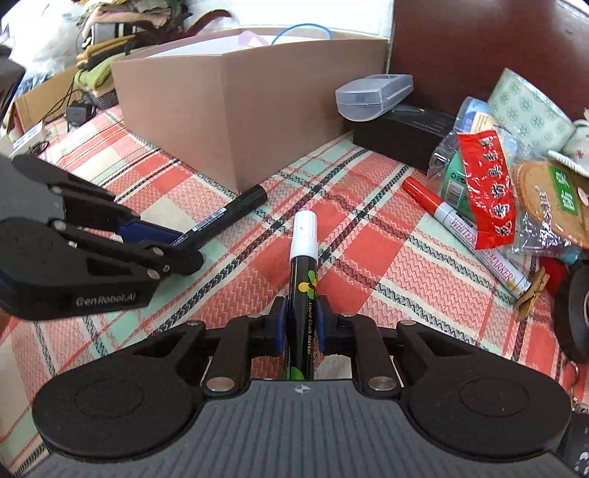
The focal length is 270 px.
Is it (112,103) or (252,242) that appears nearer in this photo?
(252,242)

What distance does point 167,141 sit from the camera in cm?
26.7

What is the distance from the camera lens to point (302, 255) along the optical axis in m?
0.16

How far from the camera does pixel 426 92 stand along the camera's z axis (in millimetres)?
287

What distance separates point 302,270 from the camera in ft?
0.48

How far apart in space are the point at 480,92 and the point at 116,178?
0.44 m

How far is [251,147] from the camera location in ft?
0.70

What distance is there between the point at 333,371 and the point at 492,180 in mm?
171

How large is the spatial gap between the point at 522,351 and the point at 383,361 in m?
0.15

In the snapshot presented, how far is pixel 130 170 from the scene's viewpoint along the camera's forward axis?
0.27 metres

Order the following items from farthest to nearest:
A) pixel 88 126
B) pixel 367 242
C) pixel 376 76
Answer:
1. pixel 88 126
2. pixel 376 76
3. pixel 367 242

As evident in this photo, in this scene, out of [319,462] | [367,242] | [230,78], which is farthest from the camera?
[367,242]

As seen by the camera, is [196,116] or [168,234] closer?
[168,234]

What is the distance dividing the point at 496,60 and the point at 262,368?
0.36 meters

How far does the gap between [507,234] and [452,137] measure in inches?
3.78

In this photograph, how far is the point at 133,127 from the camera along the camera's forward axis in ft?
1.08

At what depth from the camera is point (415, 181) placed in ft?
0.74

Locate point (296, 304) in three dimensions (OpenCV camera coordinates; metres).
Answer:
(-0.003, 0.032, 0.130)

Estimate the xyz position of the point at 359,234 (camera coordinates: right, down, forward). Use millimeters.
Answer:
(42, -3, 204)

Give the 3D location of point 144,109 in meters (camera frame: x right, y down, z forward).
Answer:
(-0.190, -0.154, 0.263)

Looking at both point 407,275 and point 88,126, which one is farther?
point 88,126

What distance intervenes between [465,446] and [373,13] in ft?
1.39

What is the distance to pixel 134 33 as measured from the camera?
404 mm
